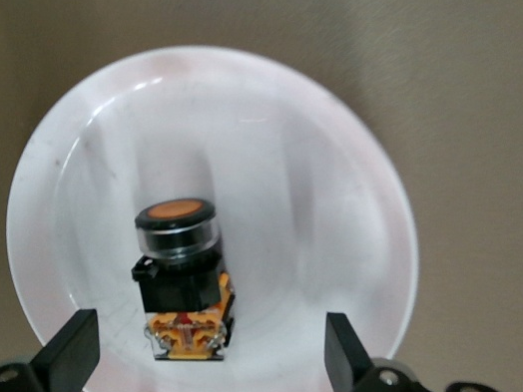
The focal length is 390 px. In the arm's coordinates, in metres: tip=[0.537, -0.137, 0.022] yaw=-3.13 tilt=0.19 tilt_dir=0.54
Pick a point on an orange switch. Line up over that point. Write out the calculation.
Orange switch: pixel (177, 280)
Going straight down, the gripper lands at: (216, 319)
Error right in the picture ≈ -0.015 m
Error up in the picture ≈ 0.019 m
Picture right, in the arm's axes = (cos(yaw), sin(yaw)) = (cos(-3.13), sin(-3.13)) = (-1.000, -0.012)
Picture up, in the arm's axes = (-sin(yaw), cos(yaw)) = (0.012, -1.000)
Move = error right · picture right + error up · picture up = -0.015 · (-1.000, -0.012) + 0.019 · (0.012, -1.000) = (0.015, -0.019) m
Target = tip + move = (0.537, -0.137) + (0.015, -0.019) = (0.552, -0.156) m
Distance to move = √(0.015² + (-0.019)²) = 0.024 m
Already lined up (within 0.02 m)? 0.024 ≥ 0.02, so no
